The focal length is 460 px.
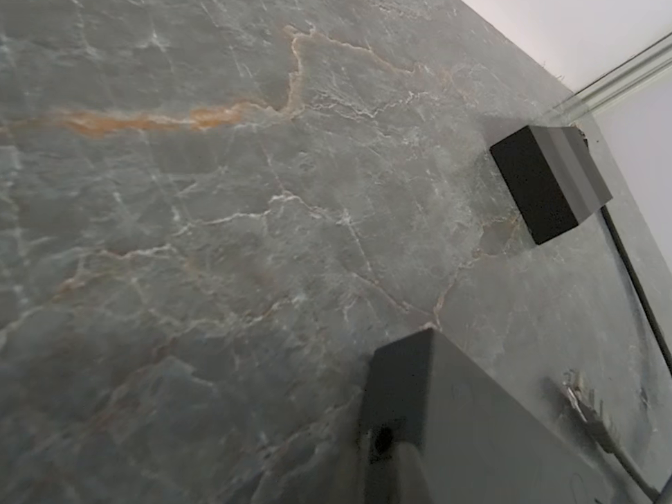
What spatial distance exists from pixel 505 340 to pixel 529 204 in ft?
0.348

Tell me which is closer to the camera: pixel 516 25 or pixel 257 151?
pixel 257 151

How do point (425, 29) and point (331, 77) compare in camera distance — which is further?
point (425, 29)

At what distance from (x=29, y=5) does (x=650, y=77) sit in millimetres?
785

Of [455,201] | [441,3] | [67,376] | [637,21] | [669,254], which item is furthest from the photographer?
[669,254]

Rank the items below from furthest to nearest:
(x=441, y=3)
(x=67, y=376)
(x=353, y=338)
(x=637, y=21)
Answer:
1. (x=637, y=21)
2. (x=441, y=3)
3. (x=353, y=338)
4. (x=67, y=376)

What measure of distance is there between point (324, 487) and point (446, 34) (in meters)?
0.298

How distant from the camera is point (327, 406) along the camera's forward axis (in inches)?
5.21

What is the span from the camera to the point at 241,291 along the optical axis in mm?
127

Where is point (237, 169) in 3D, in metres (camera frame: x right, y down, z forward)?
(-0.029, -0.023, 0.141)

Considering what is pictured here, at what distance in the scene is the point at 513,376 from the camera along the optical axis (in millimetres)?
207

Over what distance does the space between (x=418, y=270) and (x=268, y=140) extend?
76 millimetres

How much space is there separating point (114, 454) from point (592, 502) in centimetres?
14.5

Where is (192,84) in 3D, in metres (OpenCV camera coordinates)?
(-0.043, -0.048, 0.141)

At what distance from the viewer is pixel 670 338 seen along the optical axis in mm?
446

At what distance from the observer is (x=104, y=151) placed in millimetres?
115

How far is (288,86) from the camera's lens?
173mm

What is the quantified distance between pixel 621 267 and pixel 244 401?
0.412 meters

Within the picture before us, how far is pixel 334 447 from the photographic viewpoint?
129mm

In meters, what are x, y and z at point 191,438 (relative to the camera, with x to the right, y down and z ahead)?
(-0.030, 0.036, 0.105)

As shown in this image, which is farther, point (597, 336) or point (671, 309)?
point (671, 309)

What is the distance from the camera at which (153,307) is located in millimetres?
110

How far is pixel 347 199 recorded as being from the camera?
0.566 ft
